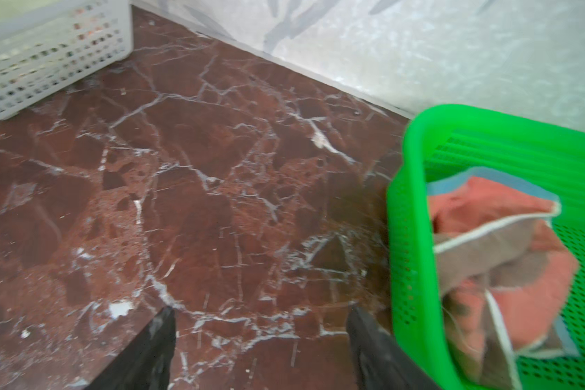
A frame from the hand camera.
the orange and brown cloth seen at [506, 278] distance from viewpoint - 230 mm
